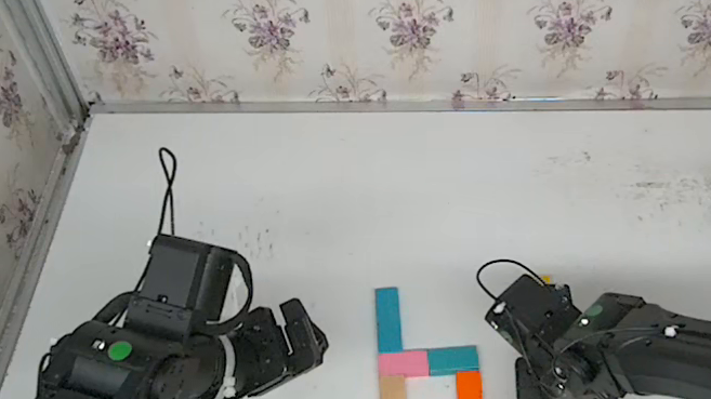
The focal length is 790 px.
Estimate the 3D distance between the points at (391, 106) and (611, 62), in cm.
35.2
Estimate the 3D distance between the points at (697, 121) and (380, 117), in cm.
49.8
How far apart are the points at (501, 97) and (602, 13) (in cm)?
20.9
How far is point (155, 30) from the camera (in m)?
1.161
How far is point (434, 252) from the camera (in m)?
1.056
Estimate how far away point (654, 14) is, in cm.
116.1
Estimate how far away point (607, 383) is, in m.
0.656
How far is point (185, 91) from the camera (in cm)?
124.3
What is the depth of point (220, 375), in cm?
63.8
